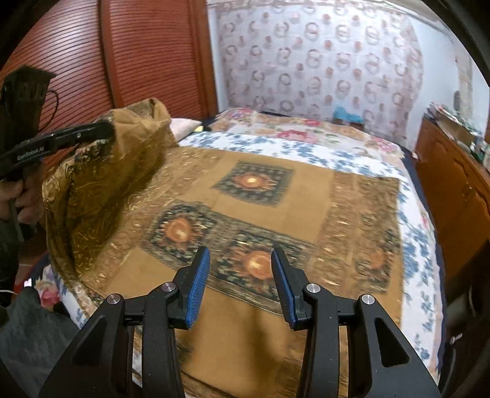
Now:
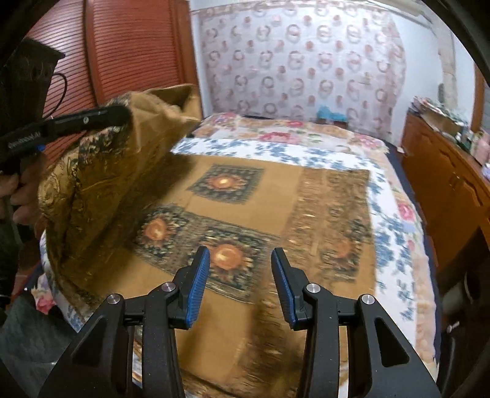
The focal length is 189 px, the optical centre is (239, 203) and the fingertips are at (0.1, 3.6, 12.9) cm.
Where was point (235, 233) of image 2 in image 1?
[268, 239]
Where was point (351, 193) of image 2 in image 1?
[383, 202]
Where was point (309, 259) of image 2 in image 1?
[345, 269]
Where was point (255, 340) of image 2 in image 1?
[291, 355]
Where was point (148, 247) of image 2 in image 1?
[170, 249]
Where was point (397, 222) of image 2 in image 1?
[421, 232]
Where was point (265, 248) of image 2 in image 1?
[302, 256]
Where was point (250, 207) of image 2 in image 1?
[282, 210]
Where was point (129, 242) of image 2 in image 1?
[147, 243]
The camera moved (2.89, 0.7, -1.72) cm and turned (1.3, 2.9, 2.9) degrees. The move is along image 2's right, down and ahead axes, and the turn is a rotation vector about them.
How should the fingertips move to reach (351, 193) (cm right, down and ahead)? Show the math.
Match in image 1: (383, 202)
Lens distortion: too large to triangulate
Depth ≈ 22.8 cm
Right of the camera ≈ 15.3 cm
Down from the camera ≈ -1.4 cm
From the fingertips = (right, down, depth) - fingertips = (15.3, -1.4, 22.8) - (0.1, 3.6, 12.9) = (15.2, -5.0, 9.9) cm
Between the fingers? no
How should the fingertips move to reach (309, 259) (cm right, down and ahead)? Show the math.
Match in image 1: (345, 269)
Lens distortion: too large to triangulate
Depth ≈ 18.1 cm
Right of the camera ≈ 7.2 cm
Down from the camera ≈ 5.9 cm
From the fingertips = (right, down, depth) - fingertips = (7.2, 5.9, 18.1) - (0.1, 3.6, 12.9) = (7.1, 2.3, 5.2) cm
Between the fingers? no
